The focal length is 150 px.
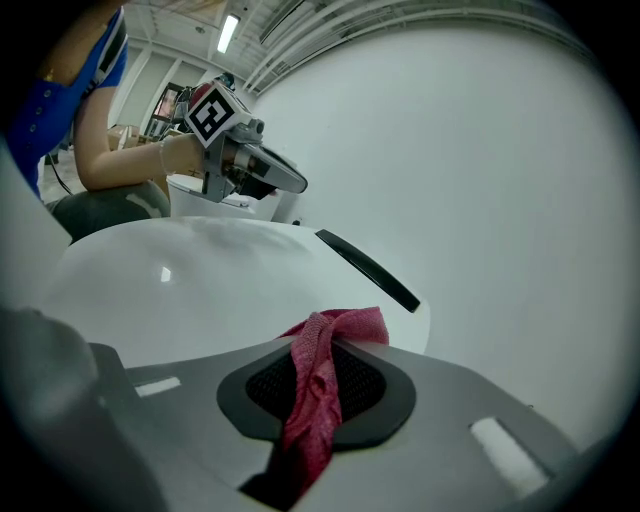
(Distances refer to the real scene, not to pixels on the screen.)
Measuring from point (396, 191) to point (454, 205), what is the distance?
8.15 inches

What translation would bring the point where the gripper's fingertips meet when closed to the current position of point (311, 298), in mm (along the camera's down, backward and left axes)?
(-2, -85, 5)

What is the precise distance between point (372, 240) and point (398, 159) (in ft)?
1.152

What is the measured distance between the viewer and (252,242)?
0.247 m

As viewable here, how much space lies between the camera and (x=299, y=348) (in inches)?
3.30

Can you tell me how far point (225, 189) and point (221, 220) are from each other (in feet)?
0.299

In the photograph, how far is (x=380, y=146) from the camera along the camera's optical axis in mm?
547

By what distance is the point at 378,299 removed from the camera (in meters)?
0.242

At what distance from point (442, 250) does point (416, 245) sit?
8.3 cm

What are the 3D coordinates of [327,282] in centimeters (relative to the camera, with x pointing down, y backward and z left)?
(3.7, -23.5, -1.0)

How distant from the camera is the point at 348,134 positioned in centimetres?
66.9

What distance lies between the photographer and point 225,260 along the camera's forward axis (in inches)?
7.17

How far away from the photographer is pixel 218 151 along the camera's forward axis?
0.143m

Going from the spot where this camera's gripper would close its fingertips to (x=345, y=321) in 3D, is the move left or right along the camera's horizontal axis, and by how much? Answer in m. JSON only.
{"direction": "right", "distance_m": 0.024}

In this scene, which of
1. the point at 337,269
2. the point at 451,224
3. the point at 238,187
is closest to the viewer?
the point at 238,187

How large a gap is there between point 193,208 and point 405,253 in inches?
35.25

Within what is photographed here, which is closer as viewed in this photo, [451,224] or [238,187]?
[238,187]

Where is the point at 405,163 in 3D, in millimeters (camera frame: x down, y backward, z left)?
(-369, -472, -325)

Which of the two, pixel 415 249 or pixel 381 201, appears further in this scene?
pixel 381 201

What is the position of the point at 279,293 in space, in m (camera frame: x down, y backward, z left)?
(0.042, -0.176, 0.050)

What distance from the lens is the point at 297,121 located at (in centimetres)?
103.0

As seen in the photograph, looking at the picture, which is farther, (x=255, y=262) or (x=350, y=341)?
(x=255, y=262)

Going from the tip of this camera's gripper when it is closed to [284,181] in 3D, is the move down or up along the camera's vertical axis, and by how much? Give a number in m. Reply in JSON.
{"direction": "up", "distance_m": 0.166}

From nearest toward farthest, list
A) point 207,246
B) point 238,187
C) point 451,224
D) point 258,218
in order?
point 207,246 < point 238,187 < point 451,224 < point 258,218

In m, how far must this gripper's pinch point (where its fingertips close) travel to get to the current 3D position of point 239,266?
0.136

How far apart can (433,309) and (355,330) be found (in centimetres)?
43.4

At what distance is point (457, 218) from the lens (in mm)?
357
